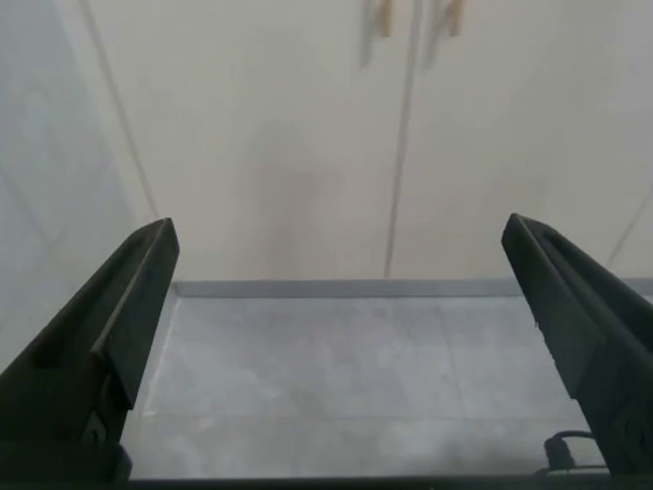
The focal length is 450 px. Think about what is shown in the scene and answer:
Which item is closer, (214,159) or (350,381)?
(214,159)

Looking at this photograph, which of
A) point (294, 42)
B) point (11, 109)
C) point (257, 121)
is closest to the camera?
point (11, 109)

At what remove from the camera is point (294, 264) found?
83.0cm

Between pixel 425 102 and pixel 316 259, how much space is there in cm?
34.0

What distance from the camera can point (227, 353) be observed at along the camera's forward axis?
0.867 meters

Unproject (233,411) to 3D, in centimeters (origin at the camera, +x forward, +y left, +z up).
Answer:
(78.0, 16.7, -30.1)

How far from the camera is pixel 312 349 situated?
87.6 centimetres

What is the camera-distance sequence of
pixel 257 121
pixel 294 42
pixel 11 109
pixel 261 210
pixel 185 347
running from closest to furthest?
pixel 11 109 → pixel 294 42 → pixel 257 121 → pixel 261 210 → pixel 185 347

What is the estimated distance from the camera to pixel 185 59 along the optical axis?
57.6cm

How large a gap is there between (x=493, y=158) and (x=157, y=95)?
506mm

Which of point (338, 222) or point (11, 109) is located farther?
point (338, 222)

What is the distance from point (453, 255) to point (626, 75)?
37.5 cm

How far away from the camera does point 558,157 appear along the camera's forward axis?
689mm

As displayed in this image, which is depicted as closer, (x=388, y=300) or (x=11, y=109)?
(x=11, y=109)

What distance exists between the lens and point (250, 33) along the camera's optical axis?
1.825 ft

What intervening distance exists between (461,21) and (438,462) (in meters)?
0.656

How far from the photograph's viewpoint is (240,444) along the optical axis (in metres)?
0.739

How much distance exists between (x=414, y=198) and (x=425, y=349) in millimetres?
322

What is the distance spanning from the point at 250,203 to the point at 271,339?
0.306 metres

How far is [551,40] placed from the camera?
572mm

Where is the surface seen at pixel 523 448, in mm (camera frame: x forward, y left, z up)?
(731, -329, -340)

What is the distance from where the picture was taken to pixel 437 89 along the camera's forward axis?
0.613 meters

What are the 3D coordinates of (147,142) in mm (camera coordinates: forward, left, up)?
(654, 269, 155)
